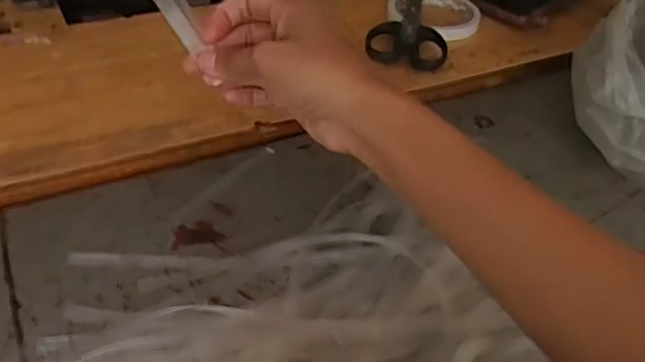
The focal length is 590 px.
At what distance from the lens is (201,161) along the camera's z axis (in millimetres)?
440

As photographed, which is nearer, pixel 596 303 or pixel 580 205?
pixel 596 303

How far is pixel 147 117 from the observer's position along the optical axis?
1.488 ft

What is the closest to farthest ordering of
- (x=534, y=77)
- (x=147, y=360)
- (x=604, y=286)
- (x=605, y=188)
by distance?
(x=604, y=286)
(x=147, y=360)
(x=605, y=188)
(x=534, y=77)

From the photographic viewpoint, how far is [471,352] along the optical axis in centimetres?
31.1

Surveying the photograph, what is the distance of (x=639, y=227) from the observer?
16.68 inches

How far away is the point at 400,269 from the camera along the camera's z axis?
35.4 cm

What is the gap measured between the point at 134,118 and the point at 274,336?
8.61 inches

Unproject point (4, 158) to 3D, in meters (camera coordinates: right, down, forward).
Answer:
(-0.218, -0.016, 0.416)

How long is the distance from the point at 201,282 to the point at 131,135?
0.143 m

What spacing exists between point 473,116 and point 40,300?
35.3 cm

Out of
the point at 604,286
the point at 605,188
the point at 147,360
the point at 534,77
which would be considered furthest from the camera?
the point at 534,77

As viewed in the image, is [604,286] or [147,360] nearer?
[604,286]

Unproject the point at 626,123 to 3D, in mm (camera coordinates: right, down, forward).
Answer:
(233, -44, 443)

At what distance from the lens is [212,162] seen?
1.444 feet

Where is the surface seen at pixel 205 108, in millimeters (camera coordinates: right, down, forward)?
(-90, -57, 463)

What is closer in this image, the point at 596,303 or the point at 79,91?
the point at 596,303

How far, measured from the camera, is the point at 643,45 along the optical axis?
0.437 meters

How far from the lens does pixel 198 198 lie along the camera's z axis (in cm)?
41.2

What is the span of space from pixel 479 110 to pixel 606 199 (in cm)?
13.1

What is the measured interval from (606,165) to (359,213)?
21.1 cm

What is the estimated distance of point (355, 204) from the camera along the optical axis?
40.6cm

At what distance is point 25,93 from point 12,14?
0.466ft
